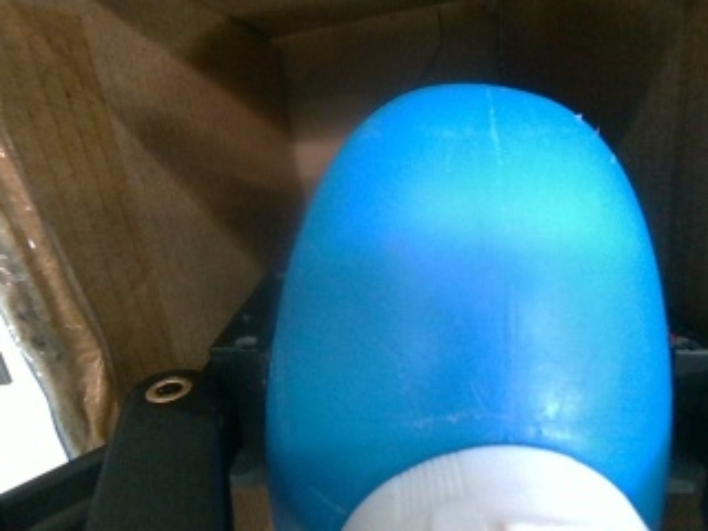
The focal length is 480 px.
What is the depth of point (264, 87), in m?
0.188
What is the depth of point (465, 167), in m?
0.071
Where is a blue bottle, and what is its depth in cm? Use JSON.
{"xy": [470, 308], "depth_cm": 6.5}
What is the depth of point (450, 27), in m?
0.202
